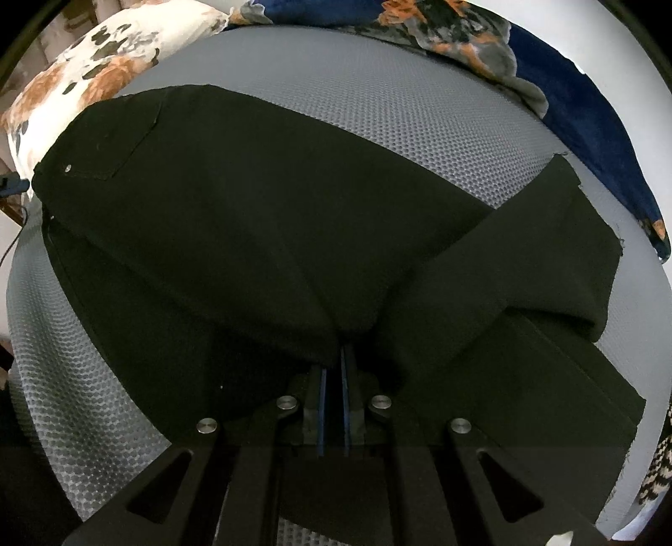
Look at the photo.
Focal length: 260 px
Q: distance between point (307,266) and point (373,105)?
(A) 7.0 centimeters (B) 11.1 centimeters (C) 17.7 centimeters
(C)
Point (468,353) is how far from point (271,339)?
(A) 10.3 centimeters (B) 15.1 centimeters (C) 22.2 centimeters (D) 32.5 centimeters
(A)
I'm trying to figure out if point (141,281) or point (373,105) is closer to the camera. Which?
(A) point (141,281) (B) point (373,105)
(A)
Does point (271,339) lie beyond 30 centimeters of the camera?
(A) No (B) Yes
(A)
